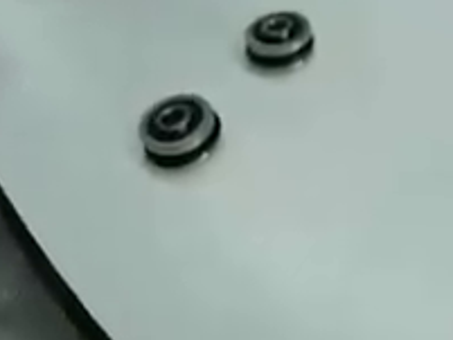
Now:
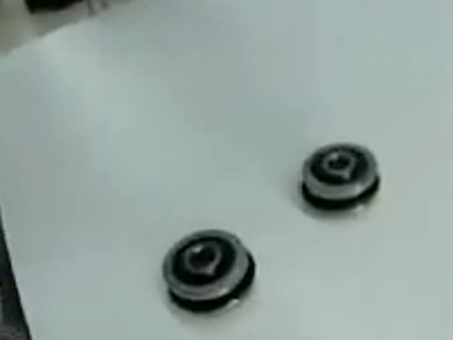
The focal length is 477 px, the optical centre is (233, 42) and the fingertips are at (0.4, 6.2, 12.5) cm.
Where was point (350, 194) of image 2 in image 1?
[288, 51]
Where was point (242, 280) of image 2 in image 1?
[211, 134]
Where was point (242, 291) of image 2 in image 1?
[211, 144]
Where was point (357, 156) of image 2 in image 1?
[292, 19]
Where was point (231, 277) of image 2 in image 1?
[201, 132]
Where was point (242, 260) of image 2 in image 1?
[209, 117]
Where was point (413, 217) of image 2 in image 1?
[351, 79]
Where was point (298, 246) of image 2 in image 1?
[250, 100]
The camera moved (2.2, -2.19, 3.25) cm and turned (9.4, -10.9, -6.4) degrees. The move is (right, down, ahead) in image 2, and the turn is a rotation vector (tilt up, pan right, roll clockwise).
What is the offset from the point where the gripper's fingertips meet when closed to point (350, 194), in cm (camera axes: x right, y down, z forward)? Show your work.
In image 1: (288, 51)
Lens distortion: too large to triangulate
Depth by eye ≈ 23.1 cm
Right of the camera ≈ 6.0 cm
Down from the camera ≈ 7.8 cm
From the fingertips = (right, down, depth) - fingertips = (6.0, 7.8, 23.1) - (0.4, 6.2, 12.5) = (5.6, 1.6, 10.6) cm
Between the fingers? no
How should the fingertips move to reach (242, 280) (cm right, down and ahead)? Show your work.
In image 1: (211, 134)
Lens distortion: too large to triangulate
Depth by eye ≈ 19.7 cm
Right of the camera ≈ 0.4 cm
Down from the camera ≈ 10.8 cm
From the fingertips = (right, down, depth) - fingertips = (0.4, 10.8, 19.7) - (0.4, 6.2, 12.5) = (0.0, 4.6, 7.2) cm
Between the fingers? no
